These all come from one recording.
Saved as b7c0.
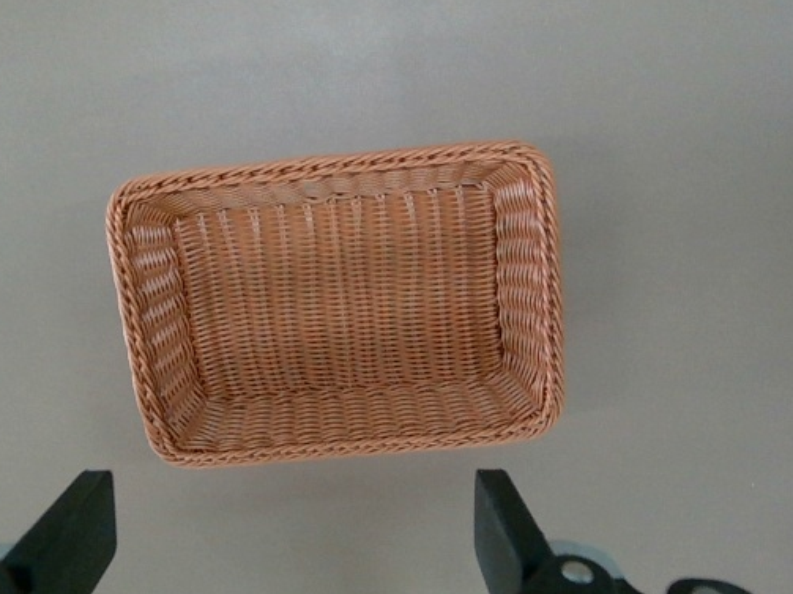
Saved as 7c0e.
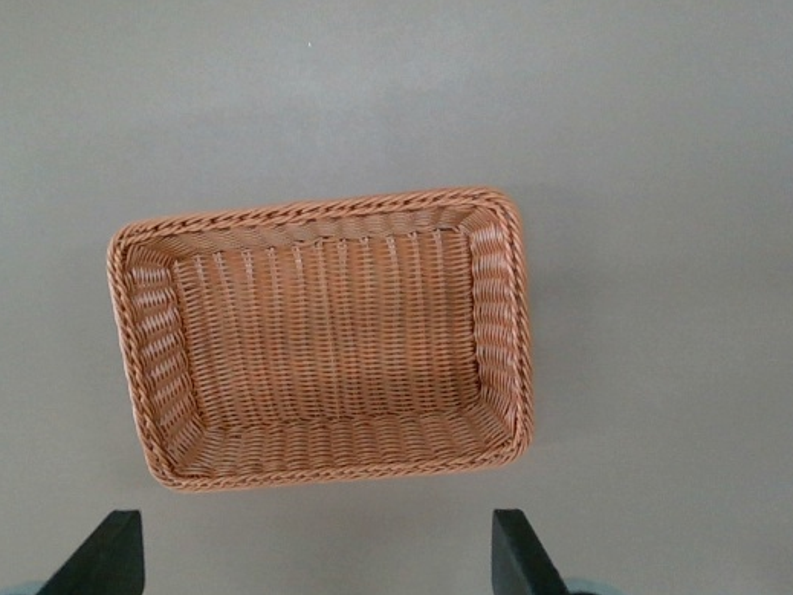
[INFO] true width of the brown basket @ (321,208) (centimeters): 24.1
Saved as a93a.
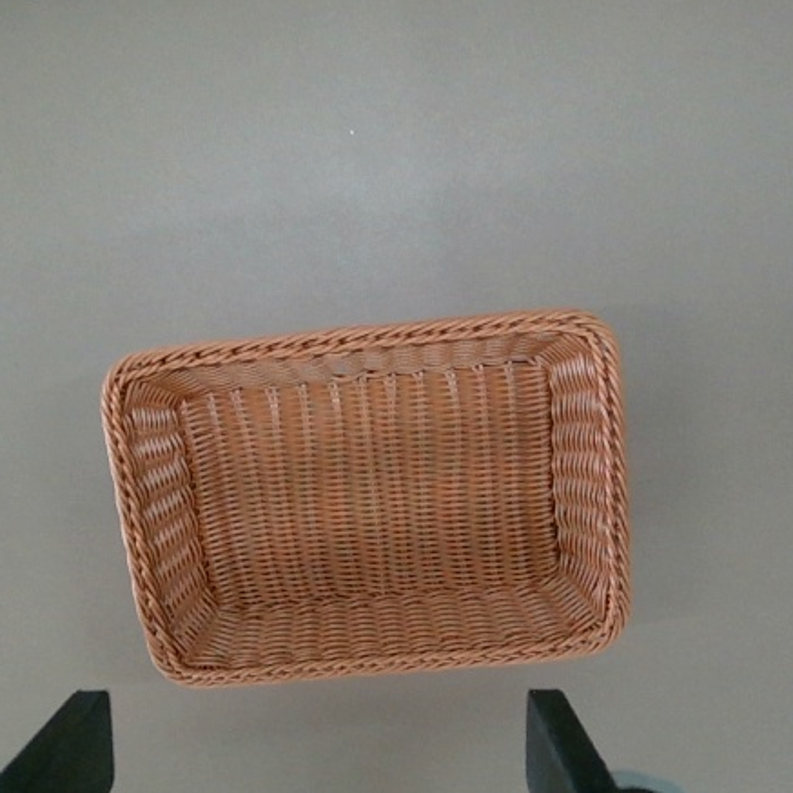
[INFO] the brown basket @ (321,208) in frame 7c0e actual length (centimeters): 34.2
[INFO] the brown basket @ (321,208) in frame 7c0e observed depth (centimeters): 47.9
